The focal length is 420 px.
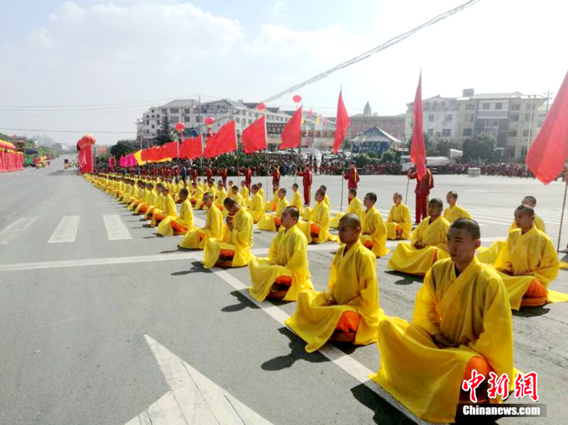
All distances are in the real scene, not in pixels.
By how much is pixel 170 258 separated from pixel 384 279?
14.5ft

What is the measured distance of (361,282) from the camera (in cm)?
445

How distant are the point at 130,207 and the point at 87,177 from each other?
112 feet

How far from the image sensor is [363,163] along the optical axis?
55.2 meters

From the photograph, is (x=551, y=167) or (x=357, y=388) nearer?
(x=357, y=388)

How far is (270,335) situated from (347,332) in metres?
0.92

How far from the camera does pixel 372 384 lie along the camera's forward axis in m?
3.77

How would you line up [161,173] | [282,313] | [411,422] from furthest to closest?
[161,173], [282,313], [411,422]

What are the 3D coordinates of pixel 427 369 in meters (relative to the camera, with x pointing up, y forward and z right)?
(-1.25, 3.31, 1.14)

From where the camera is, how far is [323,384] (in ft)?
12.4

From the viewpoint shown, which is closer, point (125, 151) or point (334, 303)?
point (334, 303)

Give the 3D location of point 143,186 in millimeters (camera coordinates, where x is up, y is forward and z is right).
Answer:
(1124, 17938, -6066)

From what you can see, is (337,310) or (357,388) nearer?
(357,388)

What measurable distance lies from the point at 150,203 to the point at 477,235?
13818 mm

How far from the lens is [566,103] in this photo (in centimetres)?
704

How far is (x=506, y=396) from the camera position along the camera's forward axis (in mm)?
3242

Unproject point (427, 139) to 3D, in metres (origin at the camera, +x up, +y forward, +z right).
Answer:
(13.05, 73.88, 25.46)

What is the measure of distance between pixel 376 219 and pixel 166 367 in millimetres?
5918

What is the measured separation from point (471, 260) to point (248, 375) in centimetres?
224

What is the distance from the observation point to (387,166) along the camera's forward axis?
55.8 m

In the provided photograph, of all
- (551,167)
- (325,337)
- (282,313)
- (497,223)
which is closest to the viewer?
(325,337)

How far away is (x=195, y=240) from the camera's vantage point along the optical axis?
9680 millimetres

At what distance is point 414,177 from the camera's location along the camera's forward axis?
1532cm
